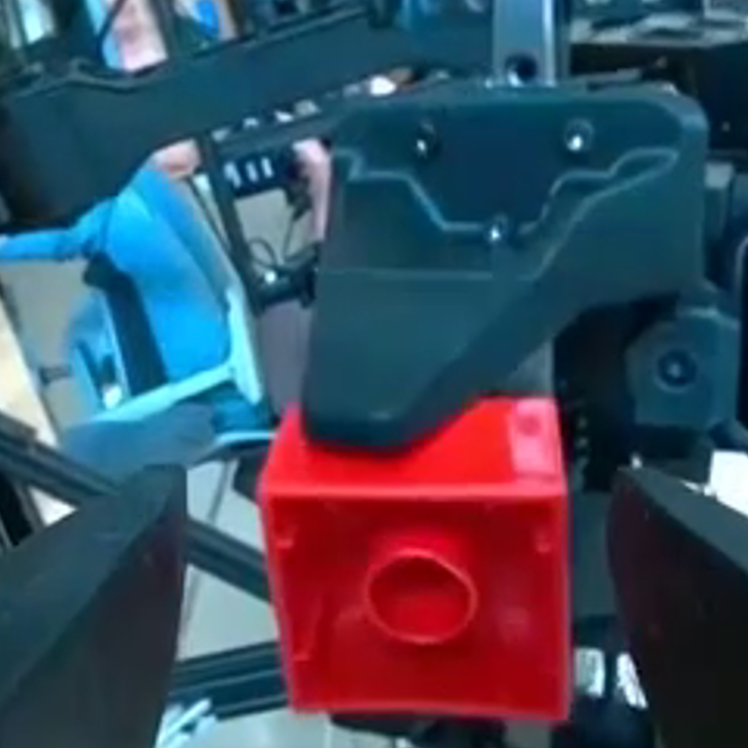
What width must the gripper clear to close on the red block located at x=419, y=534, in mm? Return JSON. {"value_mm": 38}
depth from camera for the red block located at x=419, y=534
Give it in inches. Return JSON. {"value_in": 5.1}
